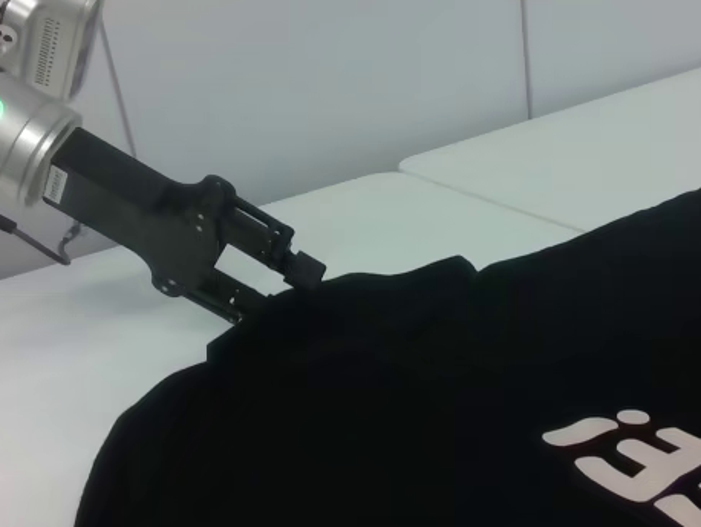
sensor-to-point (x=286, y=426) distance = 44.6 cm
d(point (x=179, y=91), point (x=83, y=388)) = 36.1 cm
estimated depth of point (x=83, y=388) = 53.4 cm
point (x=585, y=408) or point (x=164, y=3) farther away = Point (x=164, y=3)
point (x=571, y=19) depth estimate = 95.4 cm
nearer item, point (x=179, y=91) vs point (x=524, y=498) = Point (x=524, y=498)
